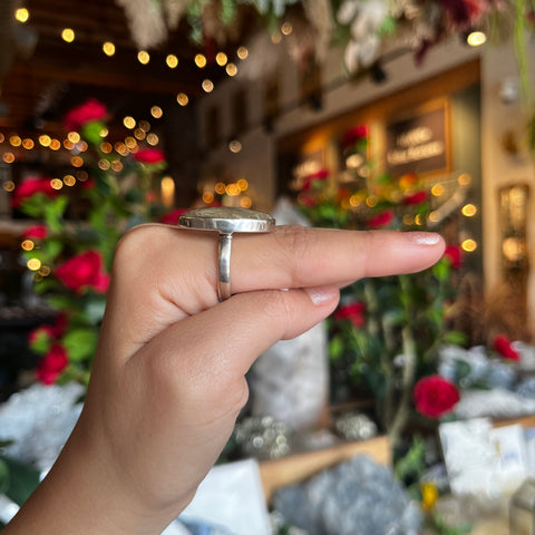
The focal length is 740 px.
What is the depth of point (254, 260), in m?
0.209
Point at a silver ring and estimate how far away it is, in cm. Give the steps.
Location: (225, 234)
Edges: (220, 300), (227, 207)
Size in the image = √((227 − 220)² + (300 − 207)²) = 93 px
True size ≈ 2.6 cm
Distance = focal length × true size / size in the image = 740 × 2.6 / 93 = 20.7 cm
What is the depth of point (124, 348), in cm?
20.7
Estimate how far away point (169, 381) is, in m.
0.198
